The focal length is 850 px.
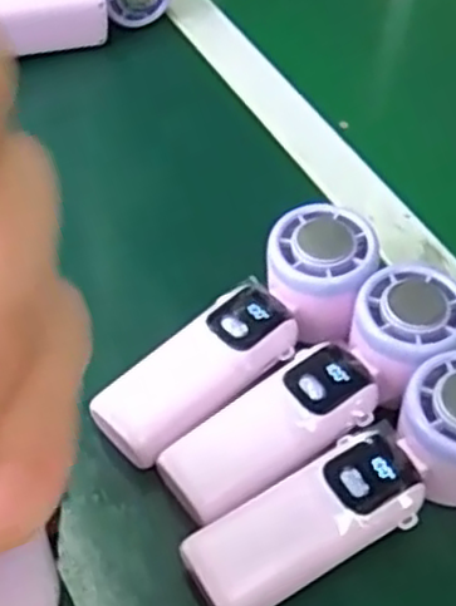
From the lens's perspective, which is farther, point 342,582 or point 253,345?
point 253,345

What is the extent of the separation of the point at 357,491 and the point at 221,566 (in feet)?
0.215

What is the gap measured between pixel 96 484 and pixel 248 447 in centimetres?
7.5

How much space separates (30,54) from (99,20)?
55 millimetres

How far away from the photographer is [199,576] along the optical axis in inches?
13.86

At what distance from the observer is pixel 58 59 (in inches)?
24.72

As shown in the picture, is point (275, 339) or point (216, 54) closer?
point (275, 339)

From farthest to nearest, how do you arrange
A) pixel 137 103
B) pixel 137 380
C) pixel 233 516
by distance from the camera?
1. pixel 137 103
2. pixel 137 380
3. pixel 233 516

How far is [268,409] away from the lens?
393 millimetres

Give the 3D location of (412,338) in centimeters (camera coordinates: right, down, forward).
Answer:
(8.7, 1.7, 39.9)

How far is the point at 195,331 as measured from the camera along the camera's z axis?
42.2cm

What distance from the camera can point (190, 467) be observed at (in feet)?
1.255

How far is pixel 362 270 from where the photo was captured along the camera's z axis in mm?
424

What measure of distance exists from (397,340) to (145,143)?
303 millimetres

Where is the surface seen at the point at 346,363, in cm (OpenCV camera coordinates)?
(5.6, 2.9, 40.5)

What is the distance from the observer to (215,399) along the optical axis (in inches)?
15.82

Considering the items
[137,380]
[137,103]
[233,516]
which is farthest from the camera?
[137,103]

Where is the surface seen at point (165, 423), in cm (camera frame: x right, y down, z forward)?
(-2.9, 5.6, 39.4)

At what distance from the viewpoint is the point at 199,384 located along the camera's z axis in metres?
0.403

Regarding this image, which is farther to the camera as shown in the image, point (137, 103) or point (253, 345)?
point (137, 103)

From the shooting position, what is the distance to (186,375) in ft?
1.330

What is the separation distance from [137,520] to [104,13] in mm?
383

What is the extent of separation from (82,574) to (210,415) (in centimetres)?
9.0
